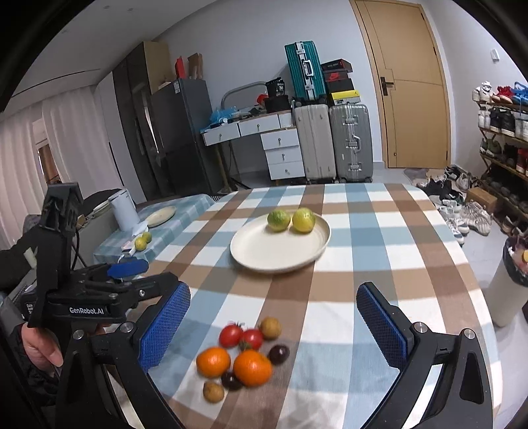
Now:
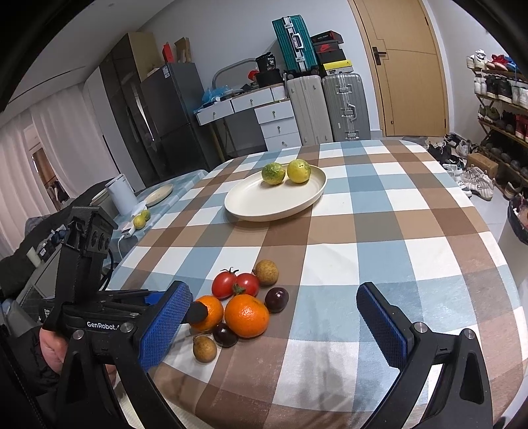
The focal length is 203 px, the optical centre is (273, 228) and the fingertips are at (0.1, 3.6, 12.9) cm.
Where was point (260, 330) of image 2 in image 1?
[263, 380]
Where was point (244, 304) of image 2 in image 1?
[251, 360]
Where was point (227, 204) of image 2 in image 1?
[233, 250]
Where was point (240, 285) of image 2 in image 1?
[247, 341]
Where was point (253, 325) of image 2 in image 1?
[259, 378]
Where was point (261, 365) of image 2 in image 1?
[263, 408]
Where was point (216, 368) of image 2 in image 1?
[223, 407]
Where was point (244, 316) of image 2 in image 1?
[251, 371]
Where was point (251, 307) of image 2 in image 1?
[256, 362]
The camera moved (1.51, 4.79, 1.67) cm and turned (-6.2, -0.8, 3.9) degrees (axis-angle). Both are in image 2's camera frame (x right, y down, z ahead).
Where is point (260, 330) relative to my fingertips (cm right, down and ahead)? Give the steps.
Same point in image 1: (263, 380)
Lens distortion: too large to triangulate
Depth ≈ 16.2 cm
Right of the camera ≈ -1.2 cm
Down from the camera ≈ 8.9 cm
From the fingertips = (right, down, depth) − fingertips = (-1.2, 8.9, 16.2) − (0.1, 3.6, 12.9) = (-1.3, 5.3, 3.3) cm
Between the fingers? no
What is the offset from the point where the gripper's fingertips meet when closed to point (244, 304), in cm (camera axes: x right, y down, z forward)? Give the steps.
Same point in image 1: (251, 360)
Lens distortion: too large to triangulate
Depth ≈ 16.8 cm
Right of the camera ≈ -2.6 cm
Down from the camera ≈ 6.6 cm
From the fingertips = (right, down, depth) − fingertips = (-2.6, 6.6, 16.8) − (0.1, 3.6, 12.9) = (-2.7, 3.0, 3.9) cm
Between the fingers? no
